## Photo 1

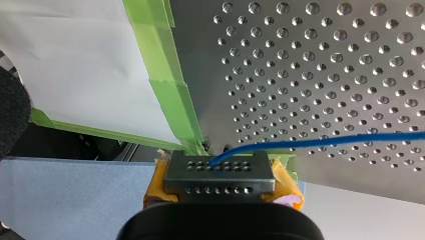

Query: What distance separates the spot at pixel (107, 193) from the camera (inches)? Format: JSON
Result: {"answer_in": 19.9}
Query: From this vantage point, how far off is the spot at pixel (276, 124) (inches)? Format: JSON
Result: {"answer_in": 12.5}
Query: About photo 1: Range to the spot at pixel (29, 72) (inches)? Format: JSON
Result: {"answer_in": 16.3}
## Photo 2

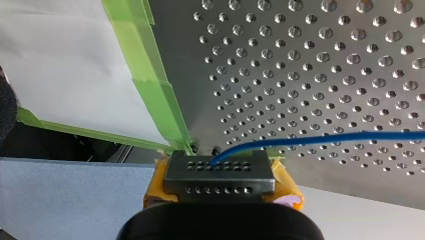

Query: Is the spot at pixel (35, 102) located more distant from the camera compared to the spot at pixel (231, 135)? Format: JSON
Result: {"answer": true}
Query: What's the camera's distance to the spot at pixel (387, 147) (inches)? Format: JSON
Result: {"answer_in": 10.6}
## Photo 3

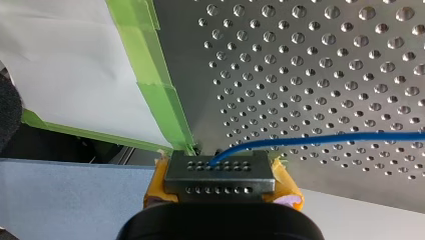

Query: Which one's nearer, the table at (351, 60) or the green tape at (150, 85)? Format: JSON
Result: {"answer": "table"}
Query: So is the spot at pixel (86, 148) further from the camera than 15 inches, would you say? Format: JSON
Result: {"answer": true}
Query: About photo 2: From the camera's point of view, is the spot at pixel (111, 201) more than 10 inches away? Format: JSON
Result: {"answer": true}
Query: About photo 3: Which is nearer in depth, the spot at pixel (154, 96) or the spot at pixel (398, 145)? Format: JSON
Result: {"answer": "spot at pixel (398, 145)"}
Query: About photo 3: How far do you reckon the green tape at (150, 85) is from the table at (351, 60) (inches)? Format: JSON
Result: {"answer_in": 7.5}
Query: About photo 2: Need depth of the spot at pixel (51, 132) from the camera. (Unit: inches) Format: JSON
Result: {"answer_in": 31.4}
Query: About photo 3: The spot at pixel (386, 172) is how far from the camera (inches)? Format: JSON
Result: {"answer_in": 11.8}
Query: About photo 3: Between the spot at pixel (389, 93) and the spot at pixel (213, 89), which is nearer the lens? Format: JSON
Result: {"answer": "spot at pixel (389, 93)"}
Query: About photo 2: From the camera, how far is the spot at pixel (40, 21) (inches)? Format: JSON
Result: {"answer_in": 11.6}
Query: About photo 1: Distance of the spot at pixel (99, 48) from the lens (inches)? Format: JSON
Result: {"answer_in": 12.3}
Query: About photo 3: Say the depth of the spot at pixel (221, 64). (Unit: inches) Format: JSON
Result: {"answer_in": 10.1}
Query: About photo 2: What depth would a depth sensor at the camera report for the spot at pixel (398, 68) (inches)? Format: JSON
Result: {"answer_in": 8.1}
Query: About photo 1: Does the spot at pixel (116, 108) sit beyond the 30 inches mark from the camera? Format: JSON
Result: {"answer": false}
